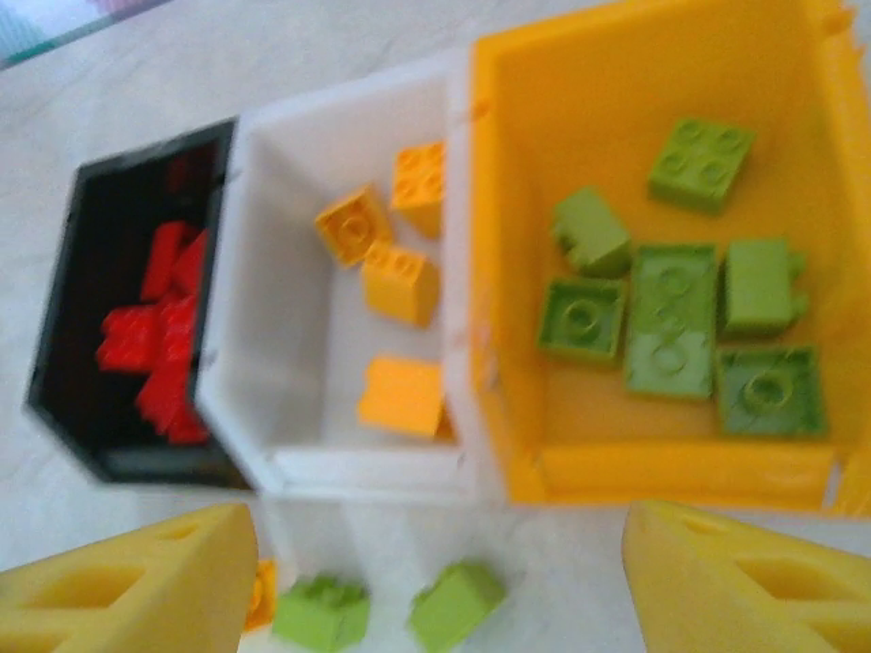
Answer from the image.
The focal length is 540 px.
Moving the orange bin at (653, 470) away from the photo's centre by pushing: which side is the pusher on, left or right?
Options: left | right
left
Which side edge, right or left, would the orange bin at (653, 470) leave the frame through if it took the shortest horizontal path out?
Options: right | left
right
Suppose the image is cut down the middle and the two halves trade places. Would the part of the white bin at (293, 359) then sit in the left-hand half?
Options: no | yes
no
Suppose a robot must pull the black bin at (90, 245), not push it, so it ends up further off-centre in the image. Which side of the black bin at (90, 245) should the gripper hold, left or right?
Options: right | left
left
